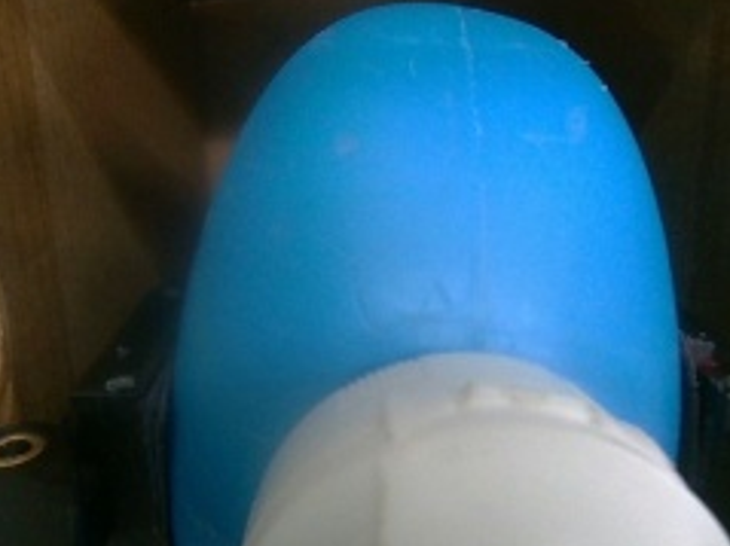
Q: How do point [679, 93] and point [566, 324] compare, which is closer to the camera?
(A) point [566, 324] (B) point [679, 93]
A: A
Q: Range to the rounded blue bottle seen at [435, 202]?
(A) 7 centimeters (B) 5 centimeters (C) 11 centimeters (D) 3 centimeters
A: A
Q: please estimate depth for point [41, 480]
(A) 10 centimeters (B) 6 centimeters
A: B
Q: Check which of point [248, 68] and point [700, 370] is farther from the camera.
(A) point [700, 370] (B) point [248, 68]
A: B
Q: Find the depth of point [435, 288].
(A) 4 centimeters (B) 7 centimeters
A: B
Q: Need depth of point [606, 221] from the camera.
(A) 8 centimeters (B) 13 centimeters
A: A
